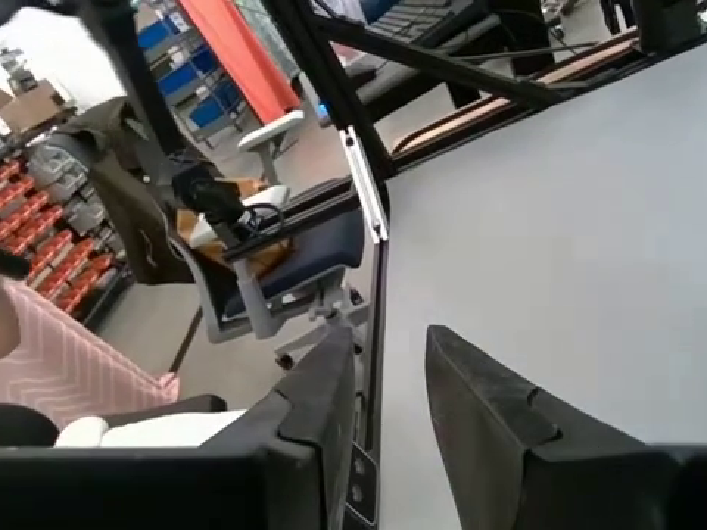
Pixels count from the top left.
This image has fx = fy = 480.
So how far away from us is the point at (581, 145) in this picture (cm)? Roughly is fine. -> That's 52 cm.
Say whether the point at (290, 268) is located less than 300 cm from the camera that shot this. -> yes
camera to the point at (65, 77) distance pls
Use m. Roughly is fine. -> It's about 3.57 m away.
